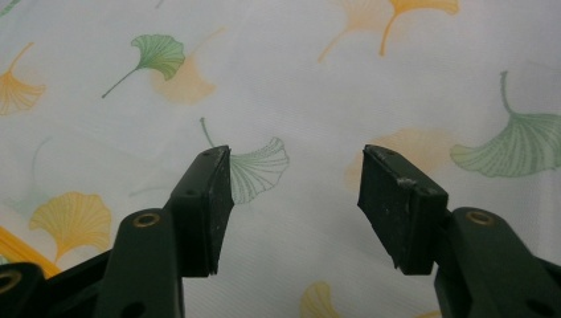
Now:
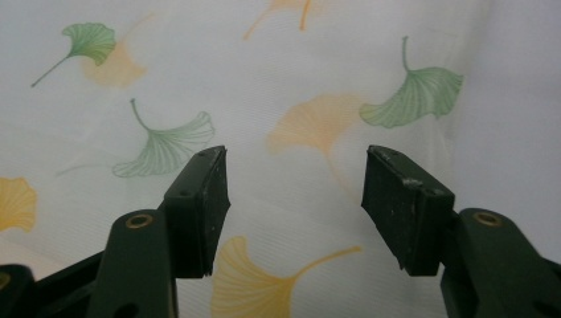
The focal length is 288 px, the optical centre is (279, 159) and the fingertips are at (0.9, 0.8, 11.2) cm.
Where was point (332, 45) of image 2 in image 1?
[417, 75]
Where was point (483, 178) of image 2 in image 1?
out of view
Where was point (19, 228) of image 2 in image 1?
[93, 247]
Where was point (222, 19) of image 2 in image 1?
[295, 38]
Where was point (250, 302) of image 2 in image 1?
out of view
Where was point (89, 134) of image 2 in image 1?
[159, 152]
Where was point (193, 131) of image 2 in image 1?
[267, 159]
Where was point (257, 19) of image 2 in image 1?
[332, 40]
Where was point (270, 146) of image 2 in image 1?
[348, 180]
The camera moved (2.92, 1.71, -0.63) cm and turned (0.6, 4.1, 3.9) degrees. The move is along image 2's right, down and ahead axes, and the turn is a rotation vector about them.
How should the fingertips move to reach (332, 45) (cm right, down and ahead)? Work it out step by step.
Same point in image 1: (417, 75)
Lens distortion: small
With the camera's turn undone = (417, 75) rotated by (-0.6, -4.1, -3.9) degrees = (386, 73)
Disparity in x = 386 - 332 = 54 px
Pixels from centre = 386 - 279 = 107 px
Depth = (focal length * move right - pixels from centre * move ahead) / disparity = (288 * 2.92 - 107 * (-0.63)) / 54 = (840.96 - (-67.41)) / 54 = 908.37 / 54 = 16.8 cm
Right of the camera = (x - centre x) * depth / focal length = (332 - 279) * 16.8 / 288 = 3.1 cm
Down from the camera = (y - centre y) * depth / focal length = (45 - 159) * 16.8 / 288 = -6.7 cm
From the fingertips = (right, down, depth) - fingertips = (3.1, -6.7, 16.8) - (0.9, 0.8, 11.2) = (2.2, -7.5, 5.6) cm
Is that point where the fingertips would close? no
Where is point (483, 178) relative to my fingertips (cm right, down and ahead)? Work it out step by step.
Same point in image 1: out of view, so can't triangulate
Depth by eye ≈ 12.3 cm
Right of the camera = (x - centre x) * depth / focal length = (483 - 279) * 12.3 / 288 = 8.7 cm
Down from the camera = (y - centre y) * depth / focal length = (178 - 159) * 12.3 / 288 = 0.8 cm
From the fingertips = (right, down, depth) - fingertips = (8.7, 0.8, 12.3) - (0.9, 0.8, 11.2) = (7.8, 0.0, 1.1) cm
Is that point where the fingertips would close? no
